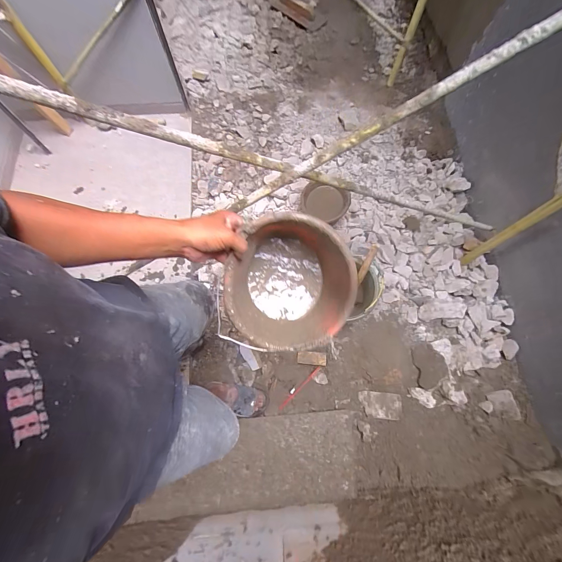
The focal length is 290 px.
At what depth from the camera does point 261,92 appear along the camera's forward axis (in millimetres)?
1945

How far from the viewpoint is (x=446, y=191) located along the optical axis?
163.2 cm

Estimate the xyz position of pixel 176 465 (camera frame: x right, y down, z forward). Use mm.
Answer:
(-197, 350, 565)

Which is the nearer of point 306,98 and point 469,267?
point 469,267

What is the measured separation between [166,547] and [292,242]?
3.409 feet

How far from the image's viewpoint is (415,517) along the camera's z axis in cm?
95.6

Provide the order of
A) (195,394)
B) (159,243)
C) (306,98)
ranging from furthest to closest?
1. (306,98)
2. (195,394)
3. (159,243)

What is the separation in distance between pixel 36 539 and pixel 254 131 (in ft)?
6.38

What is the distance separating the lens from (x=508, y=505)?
989 millimetres

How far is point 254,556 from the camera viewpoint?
0.84m

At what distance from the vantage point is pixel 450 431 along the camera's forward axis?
1.30 meters

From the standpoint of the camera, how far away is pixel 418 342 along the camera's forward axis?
138.8cm

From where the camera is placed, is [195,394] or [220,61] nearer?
[195,394]

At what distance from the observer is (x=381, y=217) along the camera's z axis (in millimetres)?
1588

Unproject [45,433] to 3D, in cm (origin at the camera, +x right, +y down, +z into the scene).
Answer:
(-16.5, 10.7, 21.1)

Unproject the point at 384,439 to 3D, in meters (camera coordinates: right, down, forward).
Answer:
(0.447, 0.685, 1.266)

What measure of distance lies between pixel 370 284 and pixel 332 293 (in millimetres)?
737

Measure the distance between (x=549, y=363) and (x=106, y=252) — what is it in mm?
1627

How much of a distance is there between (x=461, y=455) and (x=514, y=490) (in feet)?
0.65

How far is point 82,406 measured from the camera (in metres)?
0.25

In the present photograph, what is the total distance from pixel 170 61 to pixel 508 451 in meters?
2.44

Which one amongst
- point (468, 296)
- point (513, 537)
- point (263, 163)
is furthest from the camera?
point (468, 296)

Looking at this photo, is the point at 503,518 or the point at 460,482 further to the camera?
the point at 460,482
